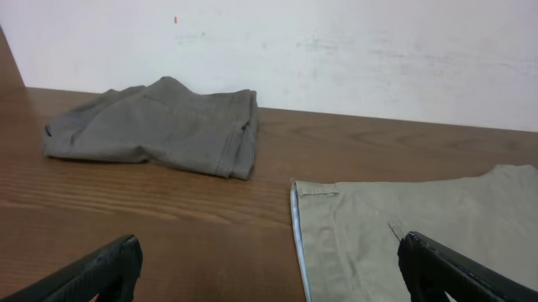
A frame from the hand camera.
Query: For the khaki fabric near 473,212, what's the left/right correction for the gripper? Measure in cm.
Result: right 27.5 centimeters
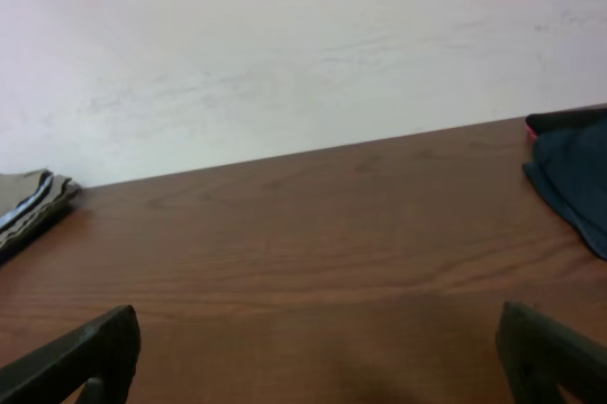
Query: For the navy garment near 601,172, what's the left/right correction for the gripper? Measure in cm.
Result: right 28.5 centimeters
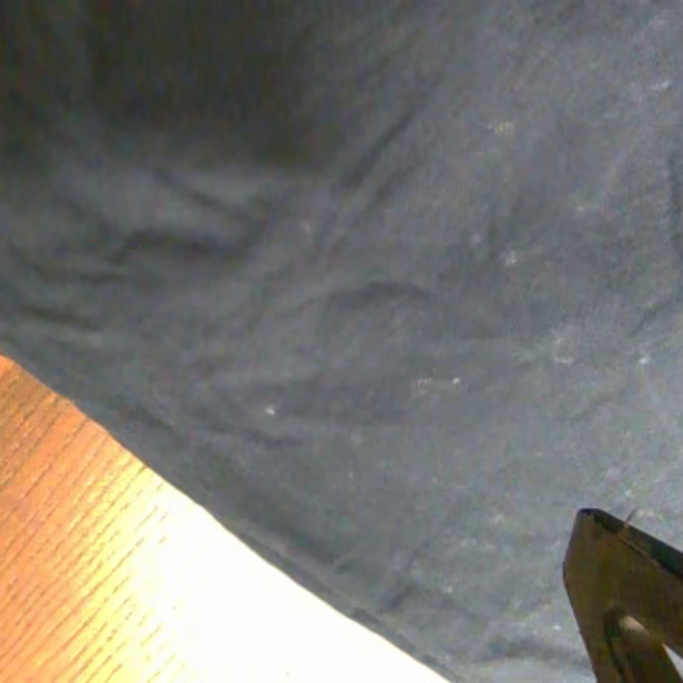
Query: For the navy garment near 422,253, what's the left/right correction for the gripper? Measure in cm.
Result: right 4.7 centimeters
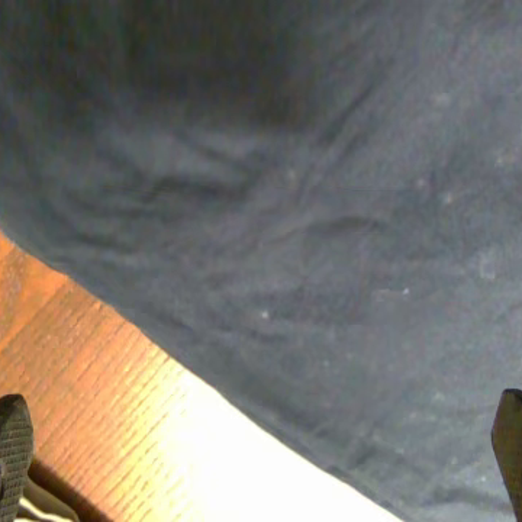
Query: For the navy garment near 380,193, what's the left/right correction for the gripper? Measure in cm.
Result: right 4.6 centimeters
